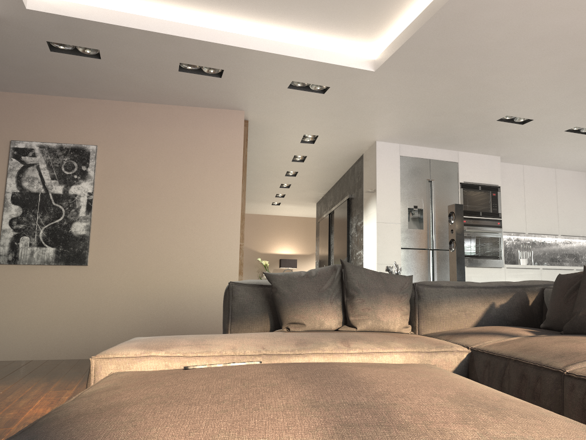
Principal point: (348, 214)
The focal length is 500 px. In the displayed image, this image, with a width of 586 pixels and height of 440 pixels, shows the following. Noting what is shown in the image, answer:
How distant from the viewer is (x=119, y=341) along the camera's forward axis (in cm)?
472

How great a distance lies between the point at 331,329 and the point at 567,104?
378 cm

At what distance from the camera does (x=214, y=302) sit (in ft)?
16.3

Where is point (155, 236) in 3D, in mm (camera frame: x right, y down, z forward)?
(-1889, 214, 4927)

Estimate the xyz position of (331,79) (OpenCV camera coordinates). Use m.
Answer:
(-0.15, -1.21, 4.51)

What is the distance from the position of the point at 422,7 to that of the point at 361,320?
2.39 m

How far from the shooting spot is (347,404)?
89cm

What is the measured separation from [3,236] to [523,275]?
605 cm

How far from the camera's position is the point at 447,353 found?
7.16 feet

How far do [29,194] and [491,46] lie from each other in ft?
14.2

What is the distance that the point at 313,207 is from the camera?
37.2 ft

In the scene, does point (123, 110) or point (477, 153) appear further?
point (477, 153)

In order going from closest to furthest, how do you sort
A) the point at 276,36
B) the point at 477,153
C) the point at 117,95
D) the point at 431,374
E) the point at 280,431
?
the point at 280,431 → the point at 431,374 → the point at 276,36 → the point at 117,95 → the point at 477,153

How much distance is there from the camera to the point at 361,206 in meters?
6.89

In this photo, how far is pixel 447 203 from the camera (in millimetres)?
6598

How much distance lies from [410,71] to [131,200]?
294 centimetres

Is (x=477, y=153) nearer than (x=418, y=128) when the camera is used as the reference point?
No

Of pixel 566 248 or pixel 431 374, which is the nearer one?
pixel 431 374

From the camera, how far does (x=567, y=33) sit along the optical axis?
145 inches

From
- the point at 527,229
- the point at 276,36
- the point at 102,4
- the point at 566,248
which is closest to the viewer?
the point at 102,4

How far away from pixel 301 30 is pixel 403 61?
2.81 ft

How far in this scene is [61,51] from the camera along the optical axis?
159 inches

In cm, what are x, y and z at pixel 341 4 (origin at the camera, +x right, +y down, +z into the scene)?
(-5, -153, 366)
